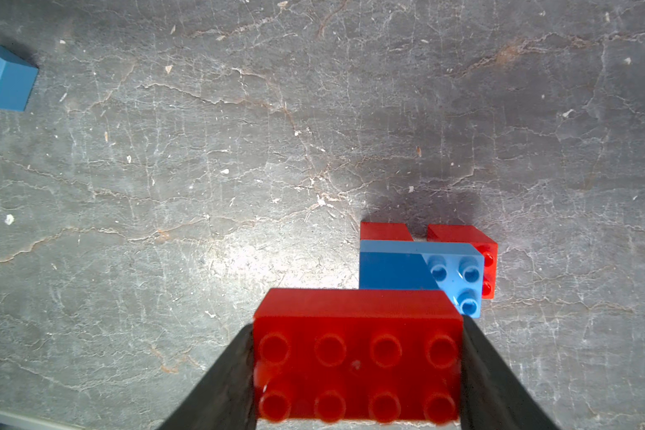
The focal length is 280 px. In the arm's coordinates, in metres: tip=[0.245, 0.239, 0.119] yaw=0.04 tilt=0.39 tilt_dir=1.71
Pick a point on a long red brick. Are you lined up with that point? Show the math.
Long red brick: at (356, 359)
Going straight down, the gripper lands at: (354, 347)
Offset right in the image ≈ 0.001 m
Offset up in the image ≈ 0.001 m
Image right, in the arm's axes = (cos(yaw), sin(yaw)) = (cos(0.04), sin(0.04)) = (0.999, 0.040)
Image up, in the arm's axes = (-sin(yaw), cos(yaw)) = (-0.040, 0.999)
Move = offset right * image right + offset up * image up = 0.001 * (0.999, 0.040) + 0.001 * (-0.040, 0.999) = (0.001, 0.001) m
New position = tip + move = (0.245, 0.239) + (0.001, 0.001) = (0.246, 0.240) m
Distance to move = sqrt(0.001^2 + 0.001^2) = 0.001 m
Lined up (within 0.02 m)? 0.001 < 0.02, so yes
